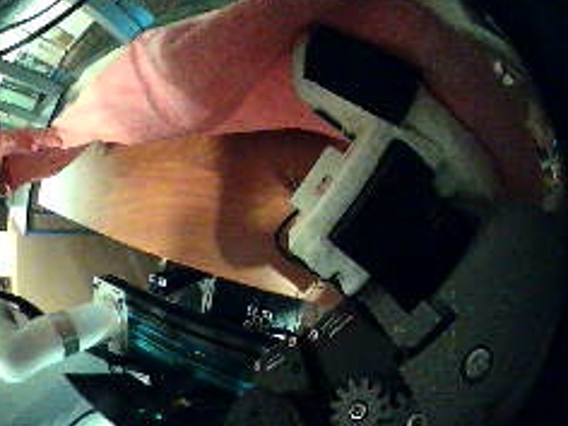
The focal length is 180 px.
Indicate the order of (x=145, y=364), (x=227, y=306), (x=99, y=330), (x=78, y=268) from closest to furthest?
(x=99, y=330), (x=145, y=364), (x=227, y=306), (x=78, y=268)

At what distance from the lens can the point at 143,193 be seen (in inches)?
9.52

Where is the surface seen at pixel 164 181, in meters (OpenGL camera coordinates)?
(-0.181, 0.053, -0.242)

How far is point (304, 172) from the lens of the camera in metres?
0.23

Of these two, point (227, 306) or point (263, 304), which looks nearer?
point (263, 304)

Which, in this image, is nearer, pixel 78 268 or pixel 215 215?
pixel 215 215

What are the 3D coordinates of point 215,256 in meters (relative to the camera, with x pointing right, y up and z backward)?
(-0.090, -0.058, -0.226)

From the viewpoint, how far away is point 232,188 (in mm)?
235

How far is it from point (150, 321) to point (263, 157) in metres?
0.39

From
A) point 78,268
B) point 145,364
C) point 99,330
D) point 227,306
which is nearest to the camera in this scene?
point 99,330

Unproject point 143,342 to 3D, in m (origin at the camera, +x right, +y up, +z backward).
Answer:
(-0.298, -0.293, -0.260)

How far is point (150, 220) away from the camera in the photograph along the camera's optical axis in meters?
0.24

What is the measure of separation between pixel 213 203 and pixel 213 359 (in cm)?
29.2

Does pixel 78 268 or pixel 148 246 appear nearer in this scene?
pixel 148 246

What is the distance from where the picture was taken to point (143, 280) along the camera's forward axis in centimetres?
97.7

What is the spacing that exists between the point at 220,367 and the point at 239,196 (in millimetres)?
316

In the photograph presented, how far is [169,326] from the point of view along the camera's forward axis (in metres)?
0.27

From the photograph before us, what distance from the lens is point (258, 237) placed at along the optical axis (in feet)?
0.74

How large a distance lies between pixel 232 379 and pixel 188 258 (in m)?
0.26

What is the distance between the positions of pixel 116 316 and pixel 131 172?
32.6cm

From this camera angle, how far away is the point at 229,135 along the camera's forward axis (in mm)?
244

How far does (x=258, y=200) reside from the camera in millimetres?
232

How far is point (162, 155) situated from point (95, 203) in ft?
0.67
